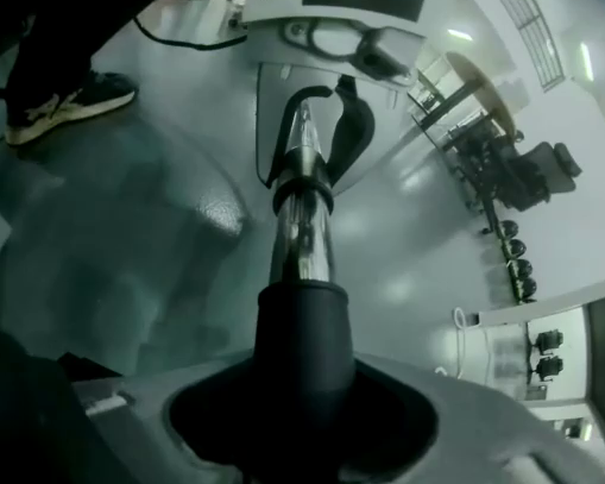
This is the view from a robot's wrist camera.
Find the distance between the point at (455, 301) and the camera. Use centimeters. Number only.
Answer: 45.1
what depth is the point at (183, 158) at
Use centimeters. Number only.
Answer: 23.8
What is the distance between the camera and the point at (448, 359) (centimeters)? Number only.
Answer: 33.4
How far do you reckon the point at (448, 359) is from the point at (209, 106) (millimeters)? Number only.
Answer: 827
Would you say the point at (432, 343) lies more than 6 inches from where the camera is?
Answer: yes
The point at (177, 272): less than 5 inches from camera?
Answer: no
